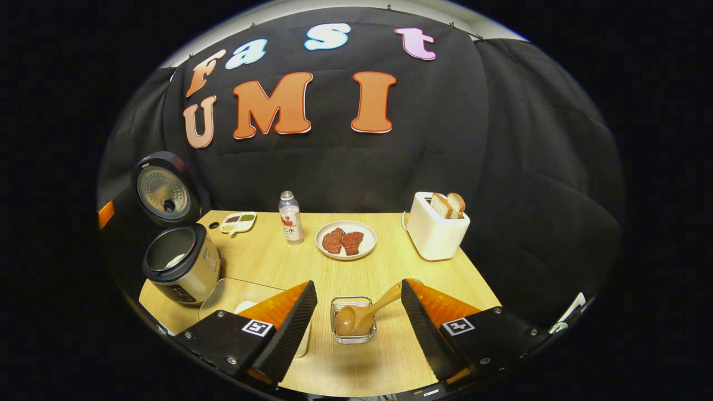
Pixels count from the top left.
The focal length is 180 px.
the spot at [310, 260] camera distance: 489 millimetres
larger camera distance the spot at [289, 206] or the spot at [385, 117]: the spot at [385, 117]
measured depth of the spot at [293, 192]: 749 millimetres
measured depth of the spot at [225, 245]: 510 millimetres
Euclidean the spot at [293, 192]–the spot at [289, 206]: 264 millimetres
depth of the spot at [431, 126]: 628 millimetres
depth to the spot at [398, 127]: 634 millimetres
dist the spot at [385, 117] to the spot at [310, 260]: 632 millimetres
